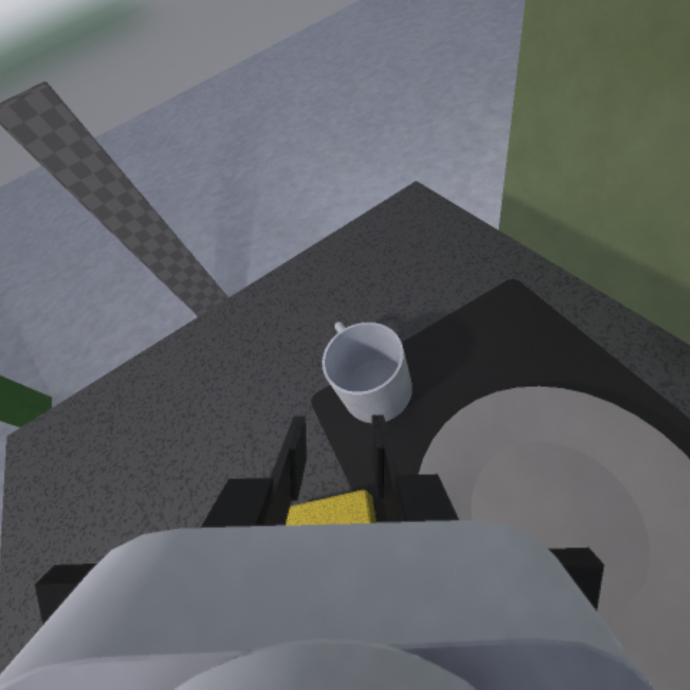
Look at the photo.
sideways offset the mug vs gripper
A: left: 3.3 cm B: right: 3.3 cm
B
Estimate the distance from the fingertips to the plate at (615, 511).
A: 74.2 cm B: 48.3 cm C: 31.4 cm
C
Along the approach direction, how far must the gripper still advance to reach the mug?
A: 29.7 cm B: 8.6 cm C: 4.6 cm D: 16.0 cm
A
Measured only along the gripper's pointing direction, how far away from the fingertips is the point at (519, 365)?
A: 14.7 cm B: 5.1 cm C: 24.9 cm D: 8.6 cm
C
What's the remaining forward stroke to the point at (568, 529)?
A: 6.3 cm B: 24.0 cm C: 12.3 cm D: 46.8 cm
C
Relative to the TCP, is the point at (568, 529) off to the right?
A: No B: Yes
B
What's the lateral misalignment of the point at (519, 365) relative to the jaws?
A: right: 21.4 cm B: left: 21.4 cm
A
